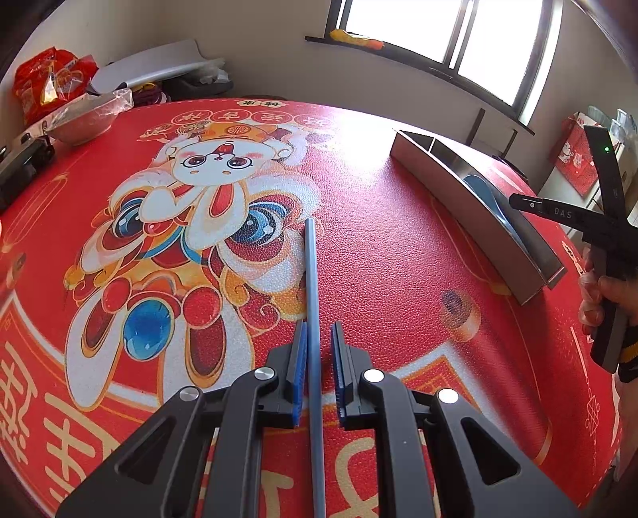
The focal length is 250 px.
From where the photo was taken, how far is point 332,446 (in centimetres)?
9.4

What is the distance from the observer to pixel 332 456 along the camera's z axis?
9.1 cm

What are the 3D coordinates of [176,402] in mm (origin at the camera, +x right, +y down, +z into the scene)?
(-43, 42, 58)

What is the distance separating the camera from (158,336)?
112mm

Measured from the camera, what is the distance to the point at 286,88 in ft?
3.111

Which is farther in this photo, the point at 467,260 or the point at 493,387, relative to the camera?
the point at 467,260

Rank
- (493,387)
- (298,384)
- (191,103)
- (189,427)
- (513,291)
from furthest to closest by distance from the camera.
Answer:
(191,103) → (513,291) → (493,387) → (298,384) → (189,427)

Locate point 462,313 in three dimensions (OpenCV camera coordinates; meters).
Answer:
(0.109, 0.036, 0.159)

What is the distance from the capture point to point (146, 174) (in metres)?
0.206

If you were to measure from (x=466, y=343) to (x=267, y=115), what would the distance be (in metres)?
0.424

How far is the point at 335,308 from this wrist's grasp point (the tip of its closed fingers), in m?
0.021

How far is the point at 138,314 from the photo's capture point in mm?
117

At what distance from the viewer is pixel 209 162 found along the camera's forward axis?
0.757ft

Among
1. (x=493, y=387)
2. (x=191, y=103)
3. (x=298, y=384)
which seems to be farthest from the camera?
(x=191, y=103)

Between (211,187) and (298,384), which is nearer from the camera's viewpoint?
(298,384)

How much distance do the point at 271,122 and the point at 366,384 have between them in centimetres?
38.2

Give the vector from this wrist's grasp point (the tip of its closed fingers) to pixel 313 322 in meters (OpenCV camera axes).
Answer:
(-0.002, -0.003, 0.003)

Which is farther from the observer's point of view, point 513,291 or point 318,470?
point 513,291

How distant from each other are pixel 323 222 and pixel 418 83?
4.144 feet

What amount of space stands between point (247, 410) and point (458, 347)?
14.1 centimetres

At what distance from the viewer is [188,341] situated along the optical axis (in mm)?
116

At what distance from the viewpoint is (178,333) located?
0.117m

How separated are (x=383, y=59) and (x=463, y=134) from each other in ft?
2.144

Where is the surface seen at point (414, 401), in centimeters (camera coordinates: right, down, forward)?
(3.3, 4.6, 6.9)

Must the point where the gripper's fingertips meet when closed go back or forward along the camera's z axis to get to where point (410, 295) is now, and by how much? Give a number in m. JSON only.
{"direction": "forward", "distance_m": 0.031}

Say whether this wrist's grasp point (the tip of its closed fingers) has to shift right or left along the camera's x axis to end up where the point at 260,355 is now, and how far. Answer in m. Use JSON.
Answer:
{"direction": "left", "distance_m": 0.029}

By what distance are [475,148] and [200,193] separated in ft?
5.329
